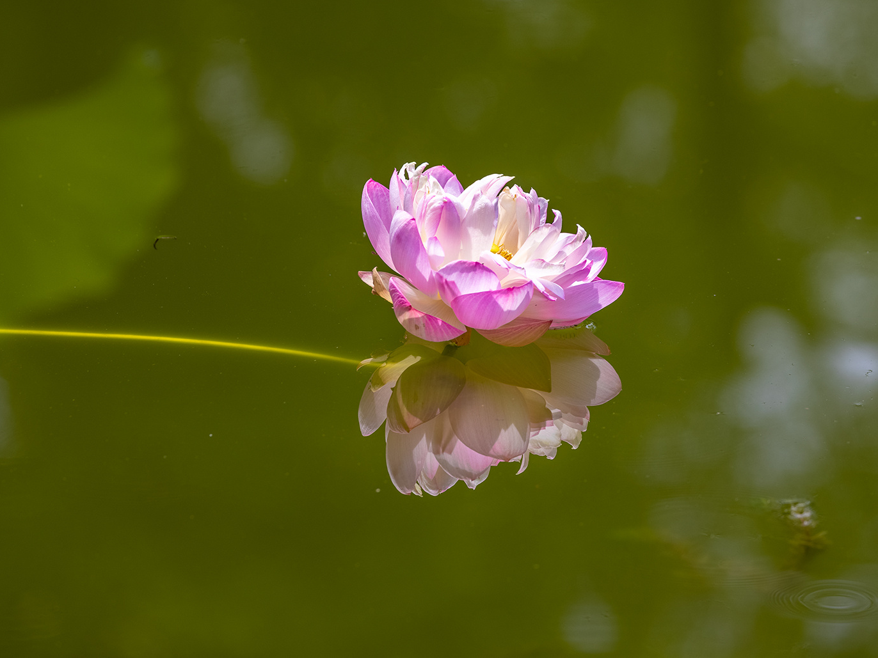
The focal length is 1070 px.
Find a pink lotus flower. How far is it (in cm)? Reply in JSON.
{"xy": [478, 258], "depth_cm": 61.1}
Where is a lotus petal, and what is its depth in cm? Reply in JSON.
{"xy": [575, 302], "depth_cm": 61.0}
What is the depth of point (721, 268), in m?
0.734
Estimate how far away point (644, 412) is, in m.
0.623
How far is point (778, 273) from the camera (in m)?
0.729
